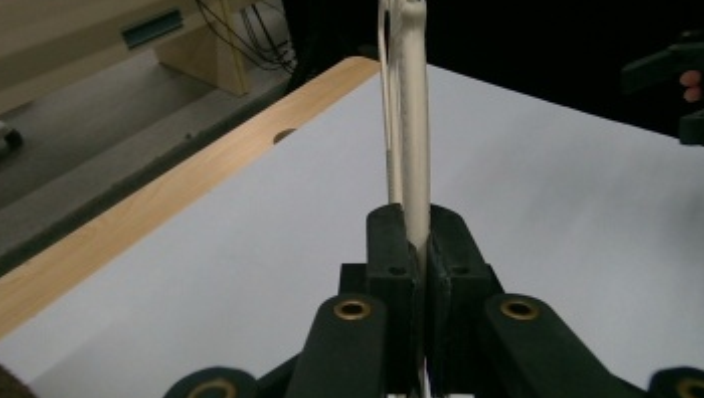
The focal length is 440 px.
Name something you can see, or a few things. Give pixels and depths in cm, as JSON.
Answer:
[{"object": "pale bar", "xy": [413, 95], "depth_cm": 8.6}]

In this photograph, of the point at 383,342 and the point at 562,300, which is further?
the point at 562,300

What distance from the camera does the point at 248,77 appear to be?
1892 millimetres

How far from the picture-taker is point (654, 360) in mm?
329

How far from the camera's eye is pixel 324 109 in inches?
25.60

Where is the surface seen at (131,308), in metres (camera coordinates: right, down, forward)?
(-0.198, 0.099, 0.394)

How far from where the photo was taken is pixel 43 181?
1.482 metres

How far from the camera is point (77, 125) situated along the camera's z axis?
171.7cm

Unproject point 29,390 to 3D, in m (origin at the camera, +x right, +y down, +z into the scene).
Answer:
(-0.247, 0.147, 0.334)

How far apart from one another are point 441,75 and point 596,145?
0.248 meters

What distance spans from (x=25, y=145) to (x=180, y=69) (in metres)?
0.678

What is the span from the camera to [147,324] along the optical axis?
15.02 inches

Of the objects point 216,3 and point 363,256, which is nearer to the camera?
point 363,256

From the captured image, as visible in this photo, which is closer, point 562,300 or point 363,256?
point 562,300

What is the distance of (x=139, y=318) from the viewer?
0.386 metres

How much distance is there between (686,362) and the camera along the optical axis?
0.326 meters

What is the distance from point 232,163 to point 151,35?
111.8 cm

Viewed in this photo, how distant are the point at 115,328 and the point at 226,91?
1.598 metres
